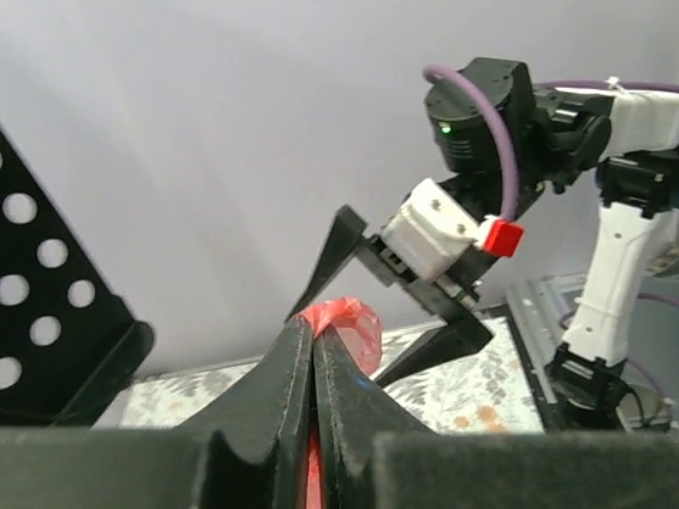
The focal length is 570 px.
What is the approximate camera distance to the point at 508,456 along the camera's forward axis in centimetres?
3.3

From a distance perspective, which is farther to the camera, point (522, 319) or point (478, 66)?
point (522, 319)

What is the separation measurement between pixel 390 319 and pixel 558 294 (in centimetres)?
29.6

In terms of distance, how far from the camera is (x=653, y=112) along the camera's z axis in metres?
0.532

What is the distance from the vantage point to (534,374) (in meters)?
0.874

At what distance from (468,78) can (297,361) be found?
313mm

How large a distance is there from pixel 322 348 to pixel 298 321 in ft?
0.077

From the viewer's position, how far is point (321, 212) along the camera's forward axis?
911mm

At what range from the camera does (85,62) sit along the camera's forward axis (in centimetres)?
75.3

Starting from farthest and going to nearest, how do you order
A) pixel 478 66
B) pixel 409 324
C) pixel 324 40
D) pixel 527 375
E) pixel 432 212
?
1. pixel 409 324
2. pixel 527 375
3. pixel 324 40
4. pixel 478 66
5. pixel 432 212

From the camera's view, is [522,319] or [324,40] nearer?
[324,40]

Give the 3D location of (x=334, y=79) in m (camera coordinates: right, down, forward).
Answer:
(-0.007, -0.242, 0.785)

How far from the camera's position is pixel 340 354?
0.373 ft

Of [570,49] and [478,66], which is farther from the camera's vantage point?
[570,49]

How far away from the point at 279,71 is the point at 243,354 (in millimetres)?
559

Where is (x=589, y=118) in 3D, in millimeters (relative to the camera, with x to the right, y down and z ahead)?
(183, -99, 420)

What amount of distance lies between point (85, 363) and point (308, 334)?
1.304 feet

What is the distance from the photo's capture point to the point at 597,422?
2.504 ft

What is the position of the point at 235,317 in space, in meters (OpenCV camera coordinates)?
(-0.193, 0.116, 1.036)

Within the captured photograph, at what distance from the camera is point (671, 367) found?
0.826 metres

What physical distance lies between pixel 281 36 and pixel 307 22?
39mm

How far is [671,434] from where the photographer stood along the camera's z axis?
74.9 cm

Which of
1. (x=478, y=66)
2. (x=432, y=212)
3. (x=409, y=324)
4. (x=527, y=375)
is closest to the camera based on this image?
(x=432, y=212)
